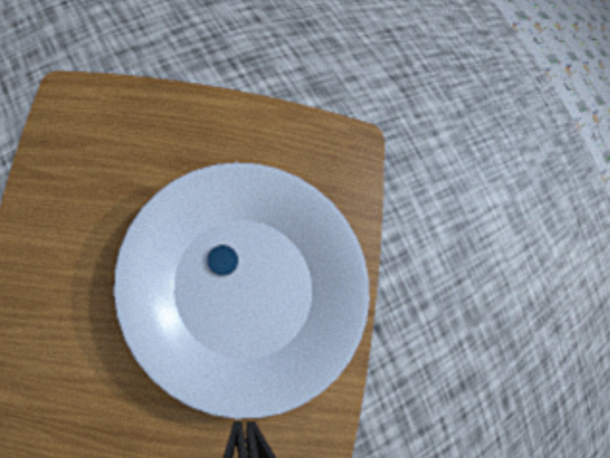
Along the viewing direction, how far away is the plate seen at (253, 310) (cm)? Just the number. 24.7
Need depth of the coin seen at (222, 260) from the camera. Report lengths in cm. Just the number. 24.8
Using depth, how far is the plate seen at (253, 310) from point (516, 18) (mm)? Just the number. 2342
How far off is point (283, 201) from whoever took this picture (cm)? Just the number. 26.5
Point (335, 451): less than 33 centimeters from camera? yes
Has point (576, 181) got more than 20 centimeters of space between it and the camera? yes
